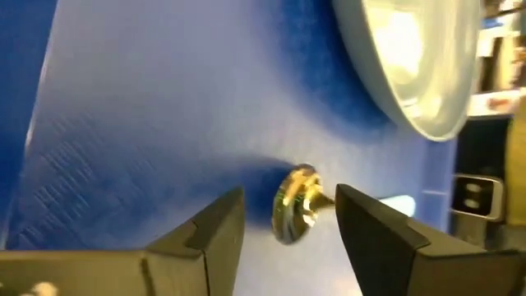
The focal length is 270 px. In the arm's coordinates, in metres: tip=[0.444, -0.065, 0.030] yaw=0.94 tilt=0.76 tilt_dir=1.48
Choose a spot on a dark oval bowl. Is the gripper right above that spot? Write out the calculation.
Dark oval bowl: pixel (295, 206)
Where the gripper would land: (247, 189)
Offset right in the picture ~ 0.016 m
Offset up in the picture ~ -0.009 m
Picture right, in the arm's axes = (cos(yaw), sin(yaw)) = (cos(0.94), sin(0.94)) = (0.590, 0.808)
Picture up, in the arm's axes = (-sin(yaw), cos(yaw)) = (-0.808, 0.590)
Move = offset right * picture right + offset up * picture up = 0.016 * (0.590, 0.808) + (-0.009) * (-0.808, 0.590) = (0.017, 0.008) m
New position = tip + move = (0.444, -0.065) + (0.017, 0.008) = (0.461, -0.057) m
Length of the move = sqrt(0.017**2 + 0.008**2) = 0.019 m
Lined up (within 0.02 m)? 0.019 < 0.02, so yes
